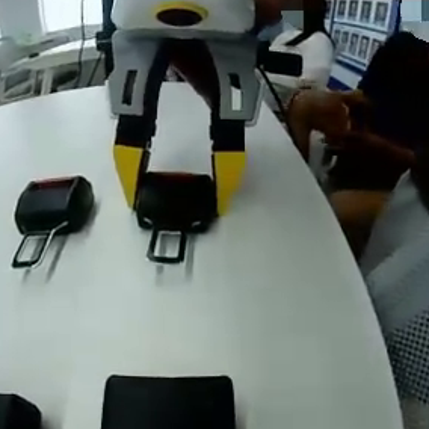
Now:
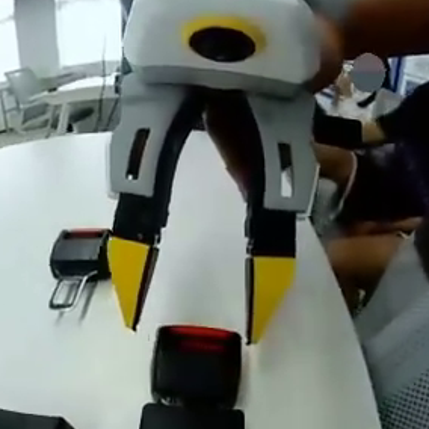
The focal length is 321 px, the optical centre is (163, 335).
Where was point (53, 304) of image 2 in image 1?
[18, 262]
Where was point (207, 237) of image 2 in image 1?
hidden
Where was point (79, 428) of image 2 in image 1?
[41, 405]
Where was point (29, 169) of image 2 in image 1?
[3, 129]
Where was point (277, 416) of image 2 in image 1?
[276, 381]
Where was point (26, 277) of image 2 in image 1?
out of view
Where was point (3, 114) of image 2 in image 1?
out of view
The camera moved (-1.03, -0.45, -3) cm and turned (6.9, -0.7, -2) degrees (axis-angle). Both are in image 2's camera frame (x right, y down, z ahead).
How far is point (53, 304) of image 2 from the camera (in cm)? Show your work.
Match in image 1: (18, 262)
Lens distortion: too large to triangulate
Depth by eye ≈ 22.9 cm
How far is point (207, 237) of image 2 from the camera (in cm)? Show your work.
Match in image 1: hidden, so can't triangulate
Depth by eye ≈ 28.6 cm
